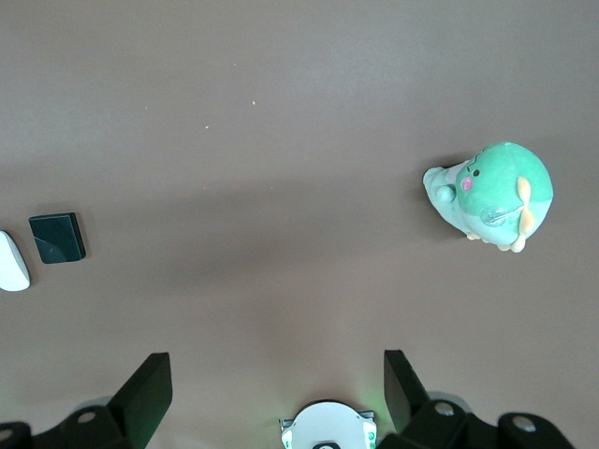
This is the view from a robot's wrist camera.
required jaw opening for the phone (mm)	78
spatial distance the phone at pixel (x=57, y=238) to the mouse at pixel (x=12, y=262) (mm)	101
